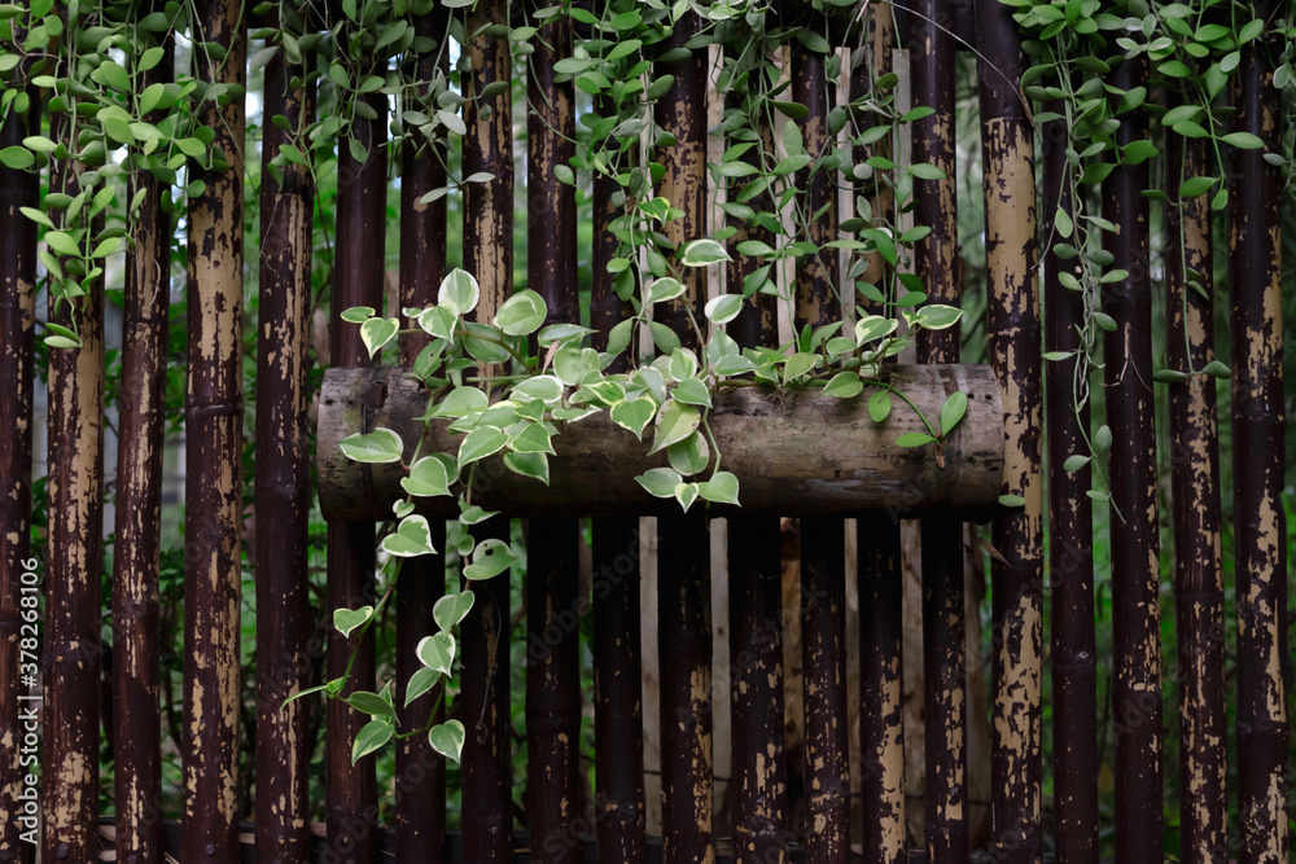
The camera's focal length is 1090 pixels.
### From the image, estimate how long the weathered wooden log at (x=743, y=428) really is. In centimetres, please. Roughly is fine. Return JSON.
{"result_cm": 47}

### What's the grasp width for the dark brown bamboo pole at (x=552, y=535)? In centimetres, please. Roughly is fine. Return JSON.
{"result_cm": 4}

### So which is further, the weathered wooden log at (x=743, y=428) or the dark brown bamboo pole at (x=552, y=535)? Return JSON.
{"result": "dark brown bamboo pole"}

